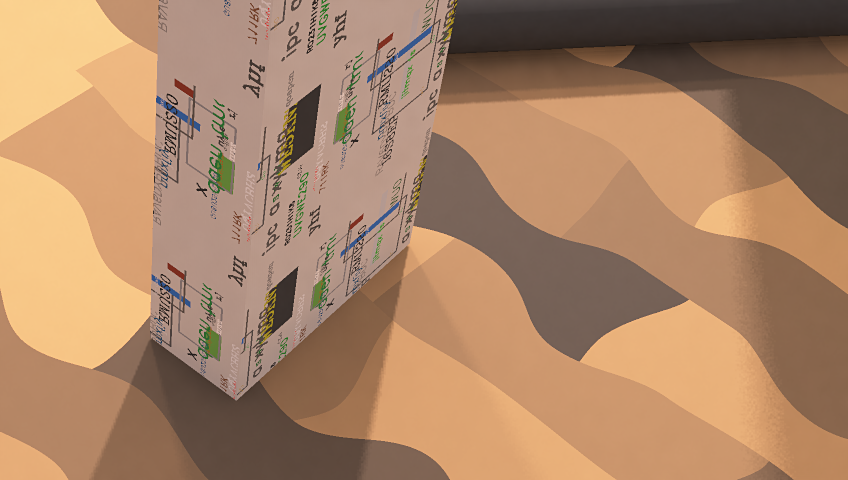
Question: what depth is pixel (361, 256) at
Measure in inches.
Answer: 21.6 in

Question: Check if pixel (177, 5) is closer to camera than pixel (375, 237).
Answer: yes

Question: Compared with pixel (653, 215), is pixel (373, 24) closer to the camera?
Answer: yes

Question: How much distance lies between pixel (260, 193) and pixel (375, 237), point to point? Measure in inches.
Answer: 3.7 in

